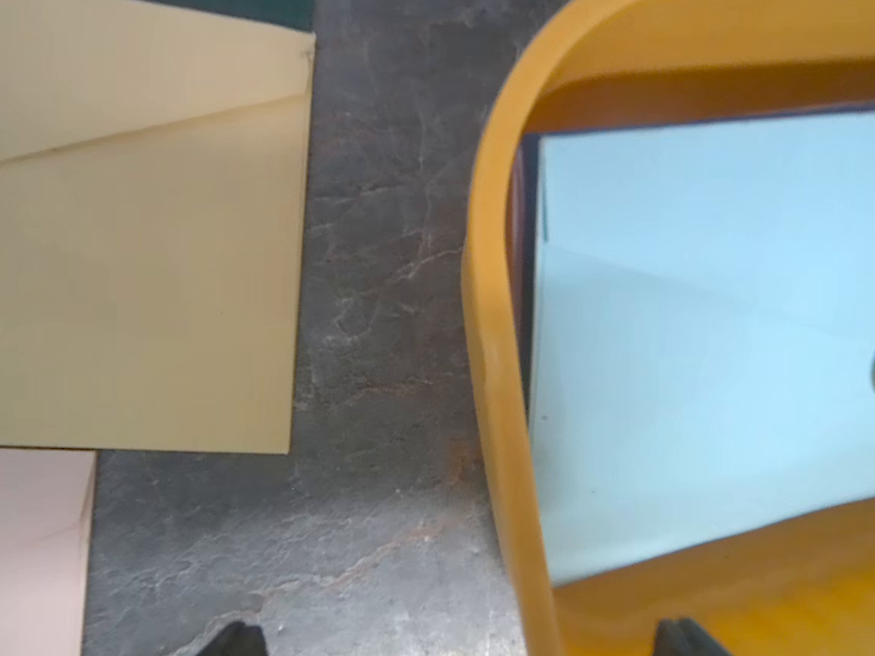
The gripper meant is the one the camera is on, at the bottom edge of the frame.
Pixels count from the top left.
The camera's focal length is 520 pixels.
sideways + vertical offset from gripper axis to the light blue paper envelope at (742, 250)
right: 6.4 centimeters / up: 5.4 centimeters
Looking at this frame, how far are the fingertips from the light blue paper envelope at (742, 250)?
9.7 centimeters
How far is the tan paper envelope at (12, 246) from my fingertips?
13.7 centimeters
